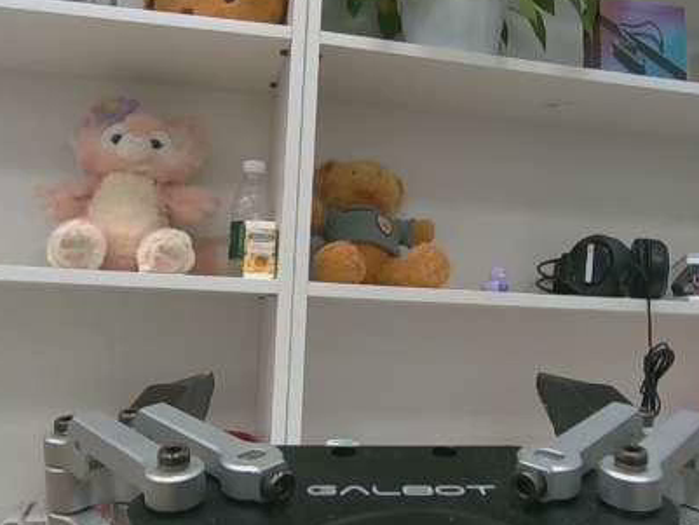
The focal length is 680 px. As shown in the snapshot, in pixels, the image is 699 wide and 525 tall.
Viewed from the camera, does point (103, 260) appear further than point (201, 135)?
No

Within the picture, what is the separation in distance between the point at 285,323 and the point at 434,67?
1.431 feet

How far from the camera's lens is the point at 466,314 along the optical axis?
1202 mm

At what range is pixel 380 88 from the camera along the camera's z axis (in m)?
1.094

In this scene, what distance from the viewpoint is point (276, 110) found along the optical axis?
3.499ft

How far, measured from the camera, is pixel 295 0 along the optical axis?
36.49 inches

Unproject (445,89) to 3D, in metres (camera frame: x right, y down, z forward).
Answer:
(0.155, -0.280, 1.091)

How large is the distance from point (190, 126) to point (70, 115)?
0.657 ft

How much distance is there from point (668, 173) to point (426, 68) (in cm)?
60.8

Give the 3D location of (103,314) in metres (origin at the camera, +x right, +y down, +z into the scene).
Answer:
(-0.384, 0.081, 1.067)

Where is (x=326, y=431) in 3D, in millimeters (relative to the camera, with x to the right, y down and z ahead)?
(-37, 278, 1138)

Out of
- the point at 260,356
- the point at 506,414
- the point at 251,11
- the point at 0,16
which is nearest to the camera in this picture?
the point at 0,16

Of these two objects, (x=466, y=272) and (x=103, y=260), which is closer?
(x=103, y=260)

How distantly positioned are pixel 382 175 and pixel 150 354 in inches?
18.20

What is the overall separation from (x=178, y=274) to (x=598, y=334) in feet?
2.572

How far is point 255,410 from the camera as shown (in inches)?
43.72

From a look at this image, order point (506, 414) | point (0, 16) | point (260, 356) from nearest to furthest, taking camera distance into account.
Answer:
point (0, 16) < point (260, 356) < point (506, 414)

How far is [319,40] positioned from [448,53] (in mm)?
189

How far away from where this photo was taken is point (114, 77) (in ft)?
3.566

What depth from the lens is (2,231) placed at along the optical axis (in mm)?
1046

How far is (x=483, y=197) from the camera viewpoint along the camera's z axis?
1233 millimetres

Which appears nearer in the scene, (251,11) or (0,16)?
(0,16)

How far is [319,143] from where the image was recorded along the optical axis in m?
1.169
